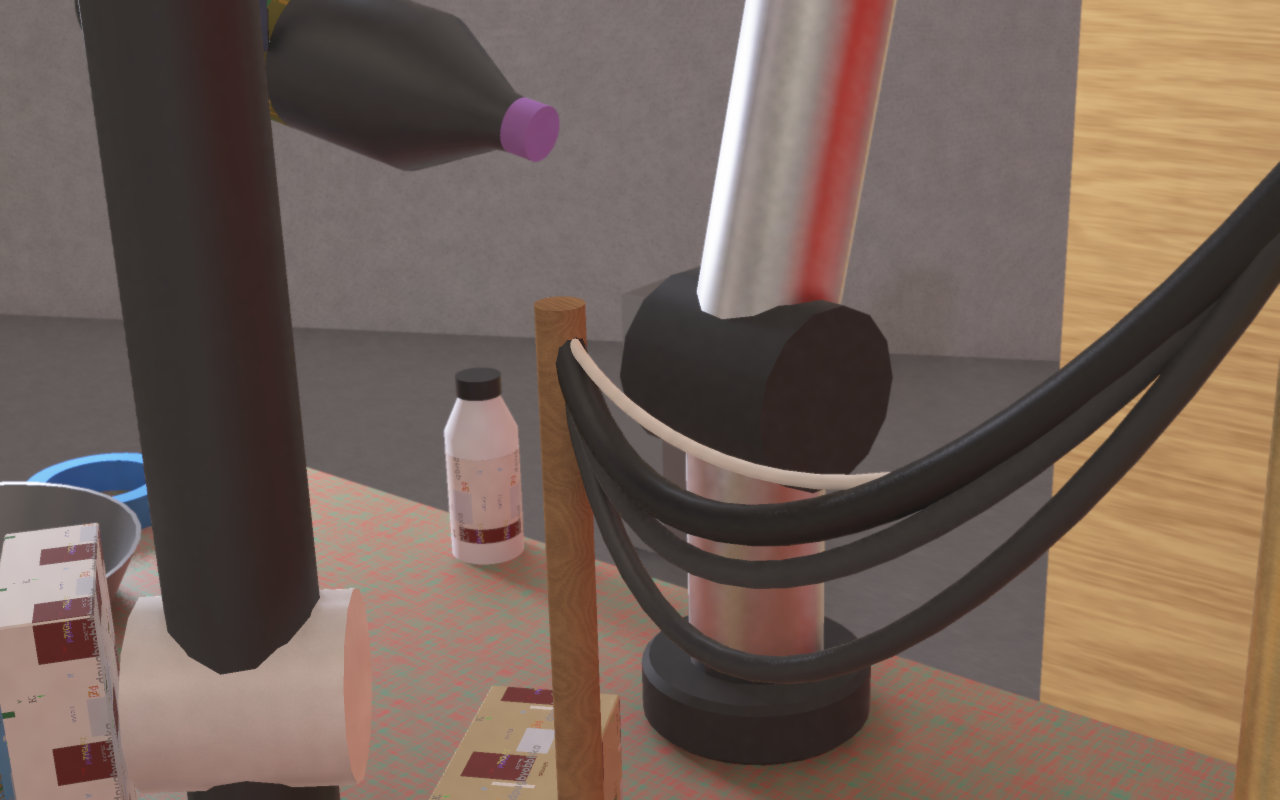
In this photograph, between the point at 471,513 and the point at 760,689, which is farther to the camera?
the point at 471,513

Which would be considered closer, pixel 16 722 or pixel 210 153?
pixel 210 153

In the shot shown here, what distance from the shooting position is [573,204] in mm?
4492

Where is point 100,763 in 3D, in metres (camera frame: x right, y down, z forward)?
(-0.214, 0.144, 0.674)

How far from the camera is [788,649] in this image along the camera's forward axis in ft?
2.929

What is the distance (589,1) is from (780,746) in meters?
3.629

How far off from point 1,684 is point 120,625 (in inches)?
16.29

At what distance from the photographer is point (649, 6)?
168.23 inches

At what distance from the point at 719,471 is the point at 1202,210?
1351mm

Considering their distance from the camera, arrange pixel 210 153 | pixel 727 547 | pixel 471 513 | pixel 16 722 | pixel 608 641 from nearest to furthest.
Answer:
1. pixel 210 153
2. pixel 16 722
3. pixel 727 547
4. pixel 608 641
5. pixel 471 513

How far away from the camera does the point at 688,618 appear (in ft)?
3.183

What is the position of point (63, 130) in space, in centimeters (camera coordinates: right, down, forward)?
(-161.0, -75.3, 475.1)

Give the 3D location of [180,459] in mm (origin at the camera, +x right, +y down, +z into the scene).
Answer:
(-170, 22, 630)

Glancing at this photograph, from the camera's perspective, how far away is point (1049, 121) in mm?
4151

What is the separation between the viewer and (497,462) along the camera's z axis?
3.632 ft

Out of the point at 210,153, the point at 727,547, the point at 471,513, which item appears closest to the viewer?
the point at 210,153

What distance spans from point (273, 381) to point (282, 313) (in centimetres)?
2.6

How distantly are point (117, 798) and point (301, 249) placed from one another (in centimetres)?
413.6

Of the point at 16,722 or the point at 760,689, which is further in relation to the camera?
the point at 760,689

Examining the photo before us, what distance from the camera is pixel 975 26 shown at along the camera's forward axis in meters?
4.115

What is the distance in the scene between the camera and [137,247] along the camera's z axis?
1.978 ft

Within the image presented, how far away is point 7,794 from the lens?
2.458 ft

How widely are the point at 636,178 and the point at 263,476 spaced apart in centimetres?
384.2
